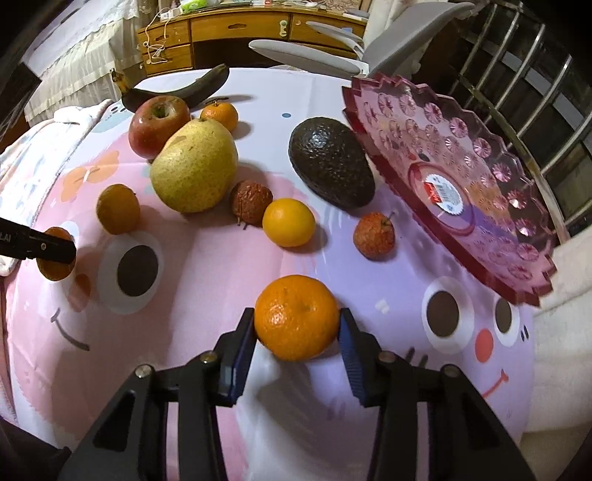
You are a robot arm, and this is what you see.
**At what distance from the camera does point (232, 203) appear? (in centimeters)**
I'd say 15.4 cm.

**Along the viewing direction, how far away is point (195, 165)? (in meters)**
The camera is 0.124 m from point (195, 165).

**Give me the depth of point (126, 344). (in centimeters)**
That's 12.3 cm.

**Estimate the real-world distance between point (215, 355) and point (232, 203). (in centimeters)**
About 10.9 cm apart.

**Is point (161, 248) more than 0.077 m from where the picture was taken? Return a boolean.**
true

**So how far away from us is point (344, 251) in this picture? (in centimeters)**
Its depth is about 17.1 cm.

